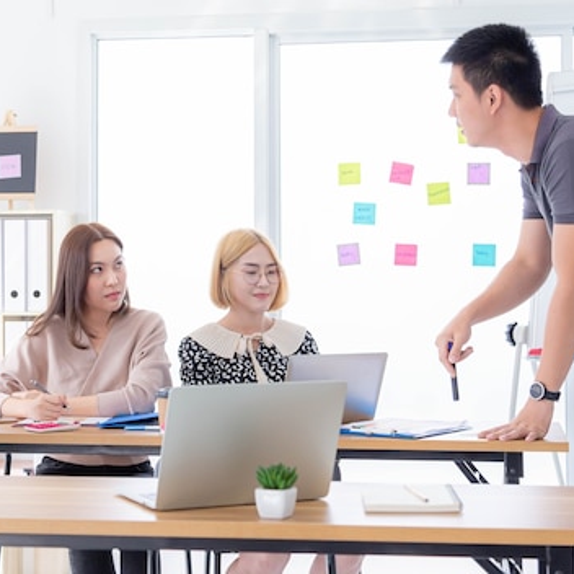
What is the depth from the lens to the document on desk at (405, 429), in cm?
273.6
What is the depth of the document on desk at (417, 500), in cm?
179.1
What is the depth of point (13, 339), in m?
4.36
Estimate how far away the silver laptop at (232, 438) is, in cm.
174.0
